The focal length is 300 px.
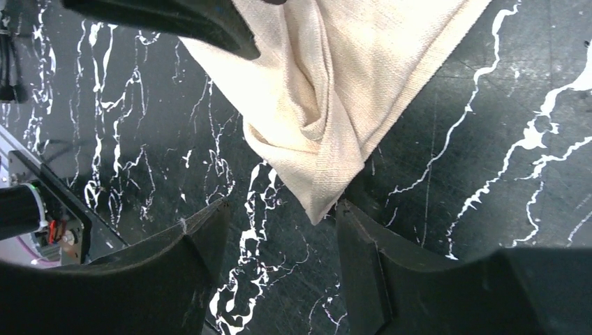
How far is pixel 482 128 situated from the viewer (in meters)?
0.141

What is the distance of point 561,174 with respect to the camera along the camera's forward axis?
0.425 feet

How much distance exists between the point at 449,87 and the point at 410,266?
0.371ft

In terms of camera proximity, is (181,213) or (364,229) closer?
(364,229)

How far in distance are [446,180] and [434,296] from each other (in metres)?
0.117

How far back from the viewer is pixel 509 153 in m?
0.138

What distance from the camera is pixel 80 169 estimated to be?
340 millimetres

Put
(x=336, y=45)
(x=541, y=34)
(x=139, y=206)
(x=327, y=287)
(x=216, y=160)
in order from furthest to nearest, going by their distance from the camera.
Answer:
1. (x=139, y=206)
2. (x=216, y=160)
3. (x=327, y=287)
4. (x=336, y=45)
5. (x=541, y=34)

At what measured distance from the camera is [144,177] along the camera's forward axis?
0.922ft

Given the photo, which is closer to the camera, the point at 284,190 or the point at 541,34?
the point at 541,34

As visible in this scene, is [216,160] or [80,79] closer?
[216,160]

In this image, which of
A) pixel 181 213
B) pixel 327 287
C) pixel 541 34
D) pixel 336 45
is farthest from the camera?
pixel 181 213

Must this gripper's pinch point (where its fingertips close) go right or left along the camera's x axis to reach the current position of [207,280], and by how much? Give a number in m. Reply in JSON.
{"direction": "left", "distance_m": 0.025}

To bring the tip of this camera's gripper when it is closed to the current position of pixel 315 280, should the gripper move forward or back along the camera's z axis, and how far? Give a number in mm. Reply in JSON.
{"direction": "forward", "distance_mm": 54}

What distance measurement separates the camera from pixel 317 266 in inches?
7.92

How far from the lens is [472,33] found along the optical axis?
137 mm

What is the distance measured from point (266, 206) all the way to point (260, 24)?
11.6cm

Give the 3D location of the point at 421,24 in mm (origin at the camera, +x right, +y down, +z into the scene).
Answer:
(57, -66, 136)

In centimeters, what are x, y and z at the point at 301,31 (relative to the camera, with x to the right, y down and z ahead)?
(0.3, -7.4, 16.0)

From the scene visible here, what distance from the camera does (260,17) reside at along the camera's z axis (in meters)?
0.166

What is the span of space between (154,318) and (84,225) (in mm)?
357

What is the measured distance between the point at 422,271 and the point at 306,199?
0.391 feet

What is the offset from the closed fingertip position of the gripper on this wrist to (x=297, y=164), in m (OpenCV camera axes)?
(0.008, -0.021, 0.015)

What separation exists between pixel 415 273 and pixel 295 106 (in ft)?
0.387

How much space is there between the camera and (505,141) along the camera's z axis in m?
0.138

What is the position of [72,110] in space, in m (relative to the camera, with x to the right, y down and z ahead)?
(-0.245, -0.065, 0.327)

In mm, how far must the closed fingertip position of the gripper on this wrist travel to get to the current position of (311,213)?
22
